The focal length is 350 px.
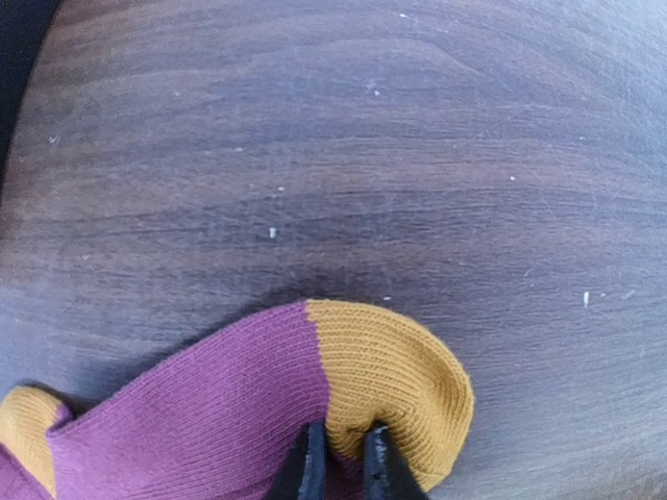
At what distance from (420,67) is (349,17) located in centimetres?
3.2

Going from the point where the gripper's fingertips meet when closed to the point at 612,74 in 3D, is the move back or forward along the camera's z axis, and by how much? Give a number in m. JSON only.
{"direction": "forward", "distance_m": 0.018}

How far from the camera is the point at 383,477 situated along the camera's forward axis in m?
0.064

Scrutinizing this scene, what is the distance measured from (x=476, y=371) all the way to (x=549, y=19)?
0.145 m

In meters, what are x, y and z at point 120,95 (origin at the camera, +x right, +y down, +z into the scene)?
(-0.080, -0.056, 0.104)

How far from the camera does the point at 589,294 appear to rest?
3.98 inches

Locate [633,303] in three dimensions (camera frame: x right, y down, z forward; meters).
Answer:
(0.112, 0.021, 0.101)

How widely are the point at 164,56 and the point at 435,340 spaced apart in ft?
0.432

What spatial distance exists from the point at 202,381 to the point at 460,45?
0.457 ft

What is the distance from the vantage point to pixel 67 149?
0.335 feet

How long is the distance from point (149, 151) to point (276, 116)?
44 millimetres

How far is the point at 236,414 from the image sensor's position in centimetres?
8.9

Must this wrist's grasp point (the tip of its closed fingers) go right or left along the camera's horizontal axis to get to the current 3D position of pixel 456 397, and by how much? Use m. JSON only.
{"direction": "right", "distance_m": 0.031}

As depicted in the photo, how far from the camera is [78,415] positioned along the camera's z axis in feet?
0.308

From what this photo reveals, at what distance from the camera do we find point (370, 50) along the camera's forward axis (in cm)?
10.7

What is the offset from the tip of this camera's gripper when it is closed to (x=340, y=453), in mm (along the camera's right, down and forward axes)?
(-1, -1, -10)

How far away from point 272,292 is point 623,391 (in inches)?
5.37

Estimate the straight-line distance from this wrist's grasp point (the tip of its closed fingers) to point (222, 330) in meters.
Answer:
0.046

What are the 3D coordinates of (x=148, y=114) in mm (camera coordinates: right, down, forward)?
(-65, -46, 104)

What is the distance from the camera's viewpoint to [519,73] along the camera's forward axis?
0.108 m

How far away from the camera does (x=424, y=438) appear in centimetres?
8.2

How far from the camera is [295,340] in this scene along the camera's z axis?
3.63 inches

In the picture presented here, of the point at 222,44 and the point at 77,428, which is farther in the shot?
the point at 222,44
